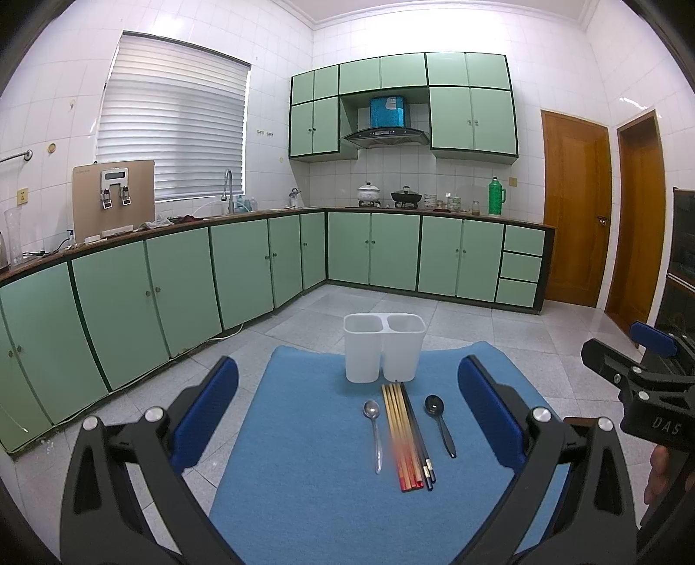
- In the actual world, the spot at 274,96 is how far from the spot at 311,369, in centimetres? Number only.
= 292.7
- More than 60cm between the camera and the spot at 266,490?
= no
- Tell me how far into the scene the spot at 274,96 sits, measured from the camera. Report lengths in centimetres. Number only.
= 229.8
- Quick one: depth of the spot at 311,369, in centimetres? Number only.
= 54.9
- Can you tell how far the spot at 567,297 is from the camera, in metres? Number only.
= 2.239
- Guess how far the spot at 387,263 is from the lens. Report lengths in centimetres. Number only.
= 248.9
